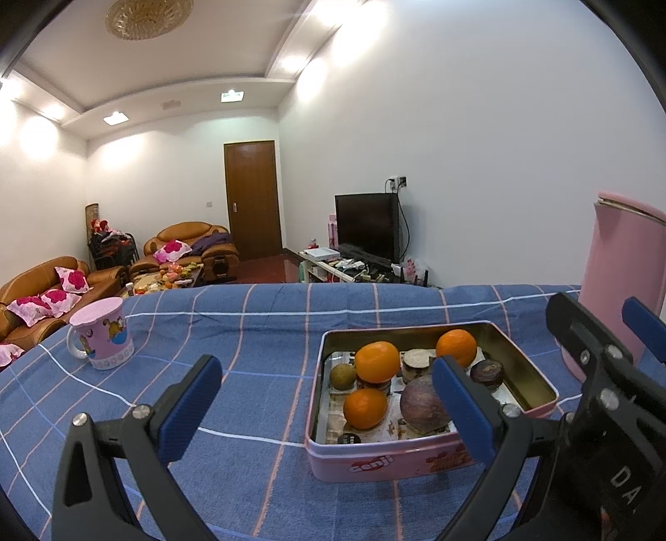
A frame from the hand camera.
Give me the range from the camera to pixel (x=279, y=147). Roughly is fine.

Pixel (x=279, y=147) sits about 4.03 metres away.

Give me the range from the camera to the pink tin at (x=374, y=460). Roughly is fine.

The pink tin at (x=374, y=460) sits about 0.13 metres away.

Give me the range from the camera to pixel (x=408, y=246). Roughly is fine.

Pixel (x=408, y=246) sits about 1.63 metres away.

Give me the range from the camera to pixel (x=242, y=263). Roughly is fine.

Pixel (x=242, y=263) sits about 4.18 metres away.

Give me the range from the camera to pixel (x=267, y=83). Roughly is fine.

Pixel (x=267, y=83) sits about 2.80 metres away.

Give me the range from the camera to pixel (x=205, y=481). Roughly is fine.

Pixel (x=205, y=481) sits about 0.14 metres away.

